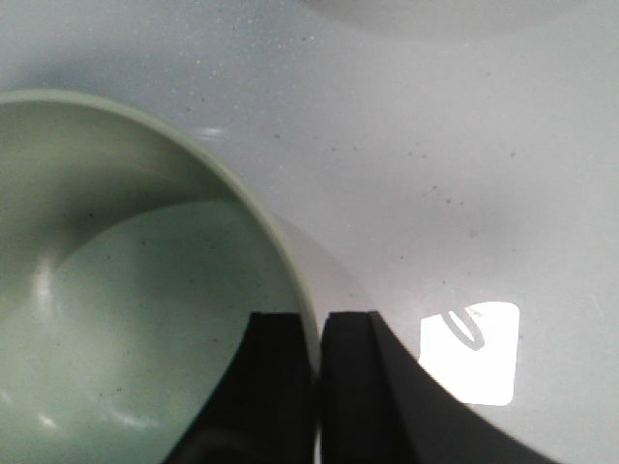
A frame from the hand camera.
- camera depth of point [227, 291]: 15.5 centimetres.
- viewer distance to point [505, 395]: 16.7 centimetres.
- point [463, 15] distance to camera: 15.6 centimetres.
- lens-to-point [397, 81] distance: 16.0 centimetres.
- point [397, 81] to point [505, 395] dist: 11.4 centimetres.
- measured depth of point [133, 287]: 15.7 centimetres.
